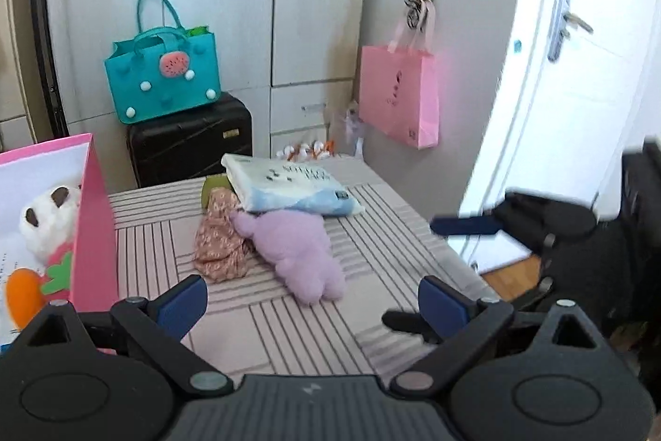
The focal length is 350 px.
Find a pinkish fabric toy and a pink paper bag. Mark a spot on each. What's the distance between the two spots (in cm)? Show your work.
Pinkish fabric toy: at (292, 239), depth ~ 31.1 cm
Pink paper bag: at (397, 76), depth ~ 96.3 cm
Gap across the image ~ 47.8 cm
Depth gap = 96.3 - 31.1 = 65.2 cm
Straight-line distance = sqrt(gap across the image**2 + depth gap**2) = sqrt(47.8**2 + 65.2**2) = 80.8 cm
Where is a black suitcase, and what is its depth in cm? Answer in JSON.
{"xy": [185, 144], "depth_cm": 89.0}
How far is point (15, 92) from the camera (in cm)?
81.5
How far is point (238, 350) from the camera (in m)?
0.252
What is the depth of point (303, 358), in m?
0.252
